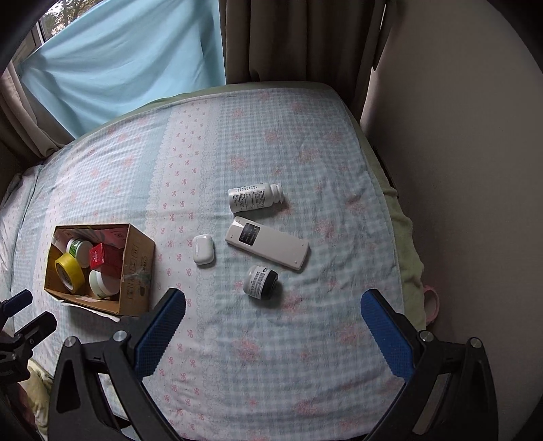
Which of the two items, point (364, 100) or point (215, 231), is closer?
point (215, 231)

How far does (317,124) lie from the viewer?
520mm

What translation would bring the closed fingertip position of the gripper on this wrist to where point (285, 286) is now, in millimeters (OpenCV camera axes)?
(24, 62, 238)

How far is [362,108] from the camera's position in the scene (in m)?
0.710

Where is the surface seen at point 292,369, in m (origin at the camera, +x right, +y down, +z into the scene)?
(0.035, 0.239, 0.302)

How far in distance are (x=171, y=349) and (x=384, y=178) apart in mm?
624

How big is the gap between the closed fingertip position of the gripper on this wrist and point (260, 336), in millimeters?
253

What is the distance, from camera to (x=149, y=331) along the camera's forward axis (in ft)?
0.236

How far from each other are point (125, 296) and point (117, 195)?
32.6 centimetres

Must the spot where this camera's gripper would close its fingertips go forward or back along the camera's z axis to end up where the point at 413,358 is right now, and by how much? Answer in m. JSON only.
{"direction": "back", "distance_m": 0.073}

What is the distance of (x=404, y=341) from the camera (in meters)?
0.064

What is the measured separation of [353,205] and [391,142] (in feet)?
1.326

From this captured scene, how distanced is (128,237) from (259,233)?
0.814 feet

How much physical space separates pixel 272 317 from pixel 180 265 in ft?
0.691

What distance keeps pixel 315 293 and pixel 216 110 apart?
0.594 m

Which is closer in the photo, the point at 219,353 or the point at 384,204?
the point at 219,353

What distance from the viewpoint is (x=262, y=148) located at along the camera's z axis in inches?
19.18

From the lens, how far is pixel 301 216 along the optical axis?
41.8cm

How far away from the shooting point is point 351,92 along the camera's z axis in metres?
0.652

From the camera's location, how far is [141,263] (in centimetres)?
34.6

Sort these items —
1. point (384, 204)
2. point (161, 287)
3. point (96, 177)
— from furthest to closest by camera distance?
point (96, 177), point (384, 204), point (161, 287)

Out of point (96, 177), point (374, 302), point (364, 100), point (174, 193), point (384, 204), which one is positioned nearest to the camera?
point (374, 302)

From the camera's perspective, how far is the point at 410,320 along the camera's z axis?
33.2 centimetres

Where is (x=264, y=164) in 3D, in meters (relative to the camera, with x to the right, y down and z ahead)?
(-0.016, -0.159, 0.468)

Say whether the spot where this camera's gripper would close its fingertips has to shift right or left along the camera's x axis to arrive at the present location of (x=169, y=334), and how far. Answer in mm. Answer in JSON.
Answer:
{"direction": "left", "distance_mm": 54}

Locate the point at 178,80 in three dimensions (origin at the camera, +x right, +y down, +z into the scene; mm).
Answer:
(-455, -734, 734)

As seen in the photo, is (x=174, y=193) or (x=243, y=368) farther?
(x=174, y=193)
